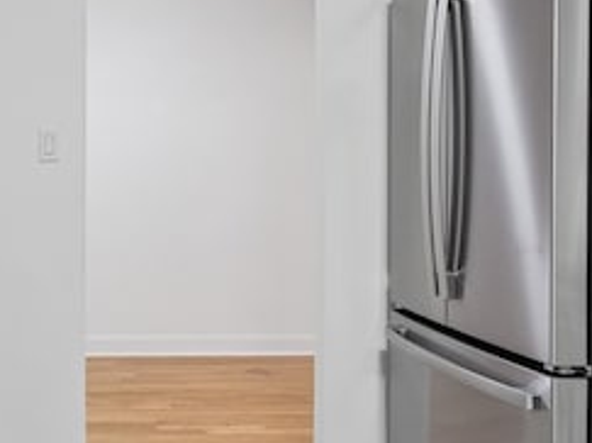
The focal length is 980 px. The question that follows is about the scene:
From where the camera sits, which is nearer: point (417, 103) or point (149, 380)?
point (417, 103)

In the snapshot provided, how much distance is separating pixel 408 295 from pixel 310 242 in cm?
324

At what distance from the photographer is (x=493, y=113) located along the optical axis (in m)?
2.49

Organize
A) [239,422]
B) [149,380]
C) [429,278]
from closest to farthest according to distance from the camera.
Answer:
[429,278] < [239,422] < [149,380]

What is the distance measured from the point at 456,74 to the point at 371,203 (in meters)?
0.88

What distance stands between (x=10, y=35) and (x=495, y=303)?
5.94 feet

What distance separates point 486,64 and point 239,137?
3870 millimetres

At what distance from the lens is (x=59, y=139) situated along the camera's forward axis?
3.27m

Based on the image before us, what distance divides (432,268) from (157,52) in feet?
12.3

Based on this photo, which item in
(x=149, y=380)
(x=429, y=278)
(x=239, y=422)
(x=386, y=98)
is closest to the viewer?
(x=429, y=278)

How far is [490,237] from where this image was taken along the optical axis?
2522mm

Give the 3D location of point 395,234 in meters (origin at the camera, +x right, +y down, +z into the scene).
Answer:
(0.31, 0.04, 3.33)

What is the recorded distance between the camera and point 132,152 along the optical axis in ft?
20.3

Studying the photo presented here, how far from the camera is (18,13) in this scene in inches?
127

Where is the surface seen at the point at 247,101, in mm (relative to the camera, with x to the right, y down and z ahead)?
(-318, -773, 6301)

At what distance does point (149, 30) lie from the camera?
617cm

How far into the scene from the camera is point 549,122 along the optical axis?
2263 mm

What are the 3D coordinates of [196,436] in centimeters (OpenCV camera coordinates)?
(-44, 94, 428)

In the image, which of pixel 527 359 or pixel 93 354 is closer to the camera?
pixel 527 359

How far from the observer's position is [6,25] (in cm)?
322

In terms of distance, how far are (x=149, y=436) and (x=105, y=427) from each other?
0.28m

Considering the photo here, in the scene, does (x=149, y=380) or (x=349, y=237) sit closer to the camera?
(x=349, y=237)

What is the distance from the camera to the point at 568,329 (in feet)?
7.44
